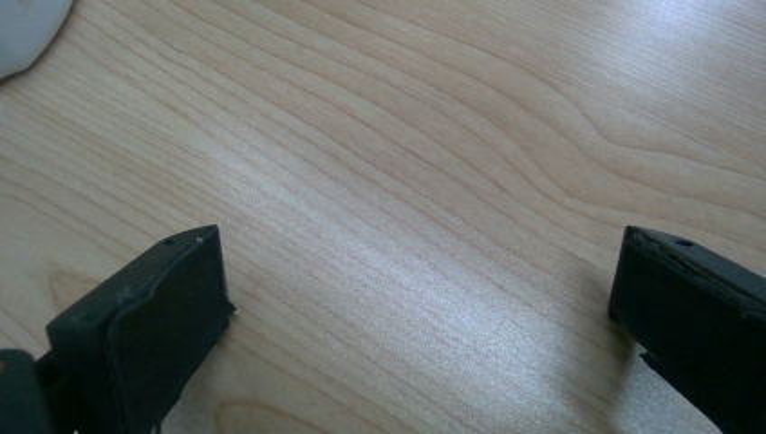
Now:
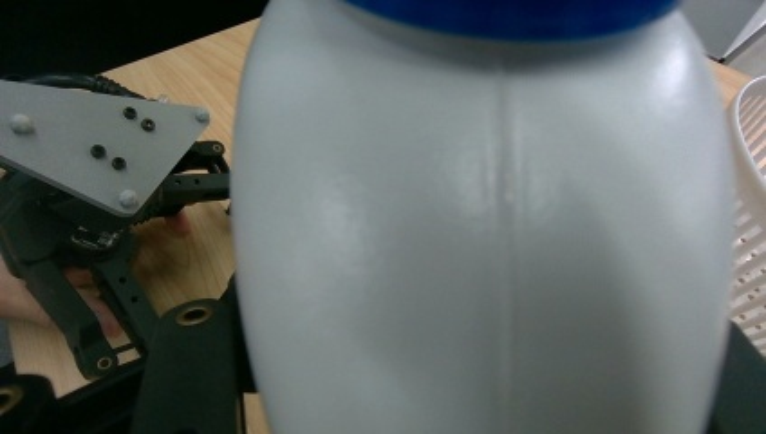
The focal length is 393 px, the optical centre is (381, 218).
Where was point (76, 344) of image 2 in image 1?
out of view
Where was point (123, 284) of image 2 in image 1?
moved
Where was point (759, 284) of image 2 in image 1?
out of view
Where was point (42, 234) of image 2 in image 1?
out of view
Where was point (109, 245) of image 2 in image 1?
out of view
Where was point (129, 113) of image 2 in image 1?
moved
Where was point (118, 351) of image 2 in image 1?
out of view
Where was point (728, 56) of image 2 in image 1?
out of view
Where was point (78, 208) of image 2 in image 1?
out of view
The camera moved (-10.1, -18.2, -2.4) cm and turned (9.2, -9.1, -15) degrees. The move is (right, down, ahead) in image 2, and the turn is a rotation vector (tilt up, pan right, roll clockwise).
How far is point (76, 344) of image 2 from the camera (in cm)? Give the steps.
Same point in image 1: out of view, so can't triangulate
Estimated depth ~ 15.6 cm
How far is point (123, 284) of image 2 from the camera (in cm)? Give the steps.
Same point in image 1: it moved, so can't triangulate
Estimated depth ~ 17.5 cm
